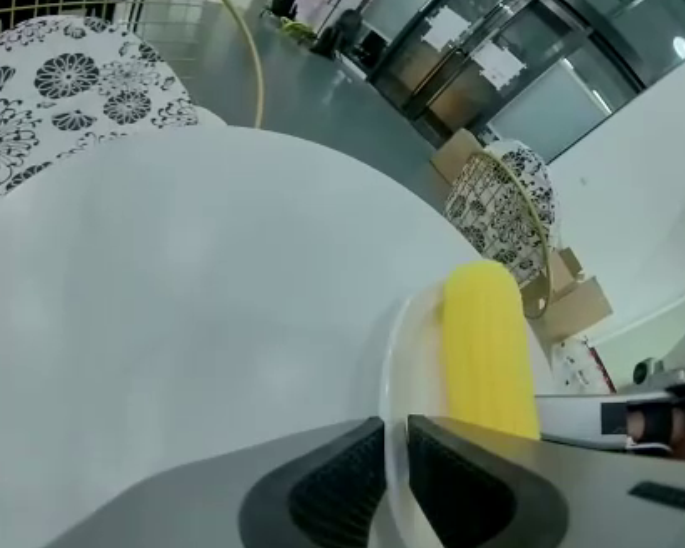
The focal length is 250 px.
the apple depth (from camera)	Apple not found
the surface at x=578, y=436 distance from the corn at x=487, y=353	0.09 metres
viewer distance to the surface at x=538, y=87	2.08 metres
